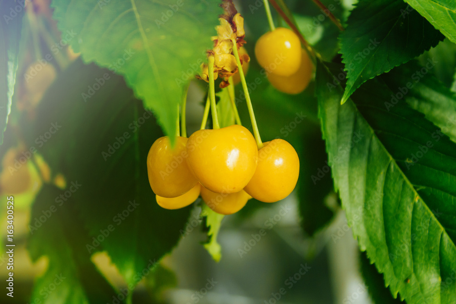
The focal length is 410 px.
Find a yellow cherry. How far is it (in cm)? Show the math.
Pixel: (222, 157)
Edges: (187, 151), (256, 162)
Apparent size = √((256 − 187)² + (162 − 151)²) = 70 px
Actual size ≈ 2.0 cm
Distance = focal length × actual size ÷ apparent size = 410 × 2.0 ÷ 70 = 11.7 cm
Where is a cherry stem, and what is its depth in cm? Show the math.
Pixel: (246, 96)
Edges: (232, 38), (260, 147)
Apparent size = √((260 − 232)² + (147 − 38)²) = 113 px
Actual size ≈ 3.6 cm
Distance = focal length × actual size ÷ apparent size = 410 × 3.6 ÷ 113 = 13.1 cm
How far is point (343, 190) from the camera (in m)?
0.160
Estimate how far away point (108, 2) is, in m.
0.113
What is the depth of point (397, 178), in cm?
15.8
